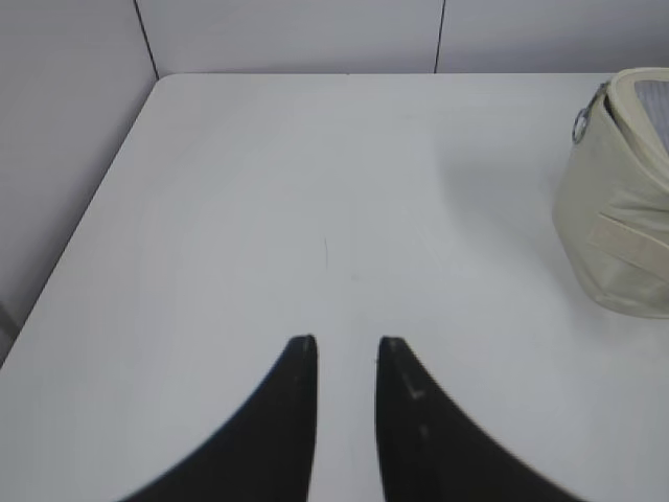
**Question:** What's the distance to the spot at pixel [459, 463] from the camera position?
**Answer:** 2.8 inches

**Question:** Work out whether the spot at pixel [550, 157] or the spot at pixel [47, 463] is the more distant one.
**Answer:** the spot at pixel [550, 157]

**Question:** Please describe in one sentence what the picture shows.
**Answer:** Two dark gripper fingers extend over a largely empty, pale grey surface, with a beige, bag-like object with a grey interior partly visible at the right edge.

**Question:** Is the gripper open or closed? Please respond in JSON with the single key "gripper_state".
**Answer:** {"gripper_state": "open"}

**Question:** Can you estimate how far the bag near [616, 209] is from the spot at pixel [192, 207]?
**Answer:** 14.5 inches

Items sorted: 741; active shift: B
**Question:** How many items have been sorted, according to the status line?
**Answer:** 741 items

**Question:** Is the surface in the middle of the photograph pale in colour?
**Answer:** Yes, it is pale grey.

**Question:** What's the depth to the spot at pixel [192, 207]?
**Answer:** 20.0 inches

